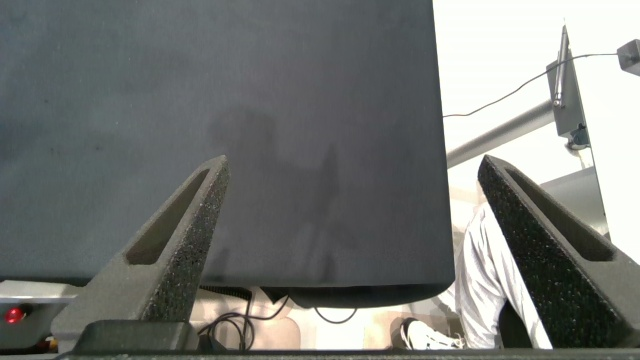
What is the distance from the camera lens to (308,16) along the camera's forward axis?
0.39 m

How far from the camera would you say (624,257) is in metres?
0.08

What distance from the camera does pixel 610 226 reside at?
51.3cm

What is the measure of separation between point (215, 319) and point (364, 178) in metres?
0.79

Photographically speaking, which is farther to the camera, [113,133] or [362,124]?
[362,124]

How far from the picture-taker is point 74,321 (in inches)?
2.51

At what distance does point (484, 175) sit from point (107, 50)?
0.35 meters

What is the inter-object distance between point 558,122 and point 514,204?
2.269ft

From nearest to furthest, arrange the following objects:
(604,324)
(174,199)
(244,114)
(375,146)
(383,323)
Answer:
(604,324), (174,199), (244,114), (375,146), (383,323)

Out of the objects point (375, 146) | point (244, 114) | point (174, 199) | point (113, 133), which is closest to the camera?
point (174, 199)

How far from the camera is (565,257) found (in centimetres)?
7.8

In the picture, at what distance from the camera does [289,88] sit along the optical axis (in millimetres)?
355

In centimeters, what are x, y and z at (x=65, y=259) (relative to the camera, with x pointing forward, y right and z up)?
(25.5, -20.5, -6.3)

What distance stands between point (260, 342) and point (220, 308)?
15.5 cm

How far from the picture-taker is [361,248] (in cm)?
33.5

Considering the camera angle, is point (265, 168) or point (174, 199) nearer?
point (174, 199)

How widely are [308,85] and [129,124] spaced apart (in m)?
0.18

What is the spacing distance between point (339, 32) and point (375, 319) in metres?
0.94

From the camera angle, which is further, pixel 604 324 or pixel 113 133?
pixel 113 133

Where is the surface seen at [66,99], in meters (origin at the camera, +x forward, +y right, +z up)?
(0.285, -0.228, 0.072)

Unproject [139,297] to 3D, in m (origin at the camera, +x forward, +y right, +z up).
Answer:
(0.068, -0.039, -0.025)

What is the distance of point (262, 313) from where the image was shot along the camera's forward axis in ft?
3.19

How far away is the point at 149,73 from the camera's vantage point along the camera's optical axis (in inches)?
12.29
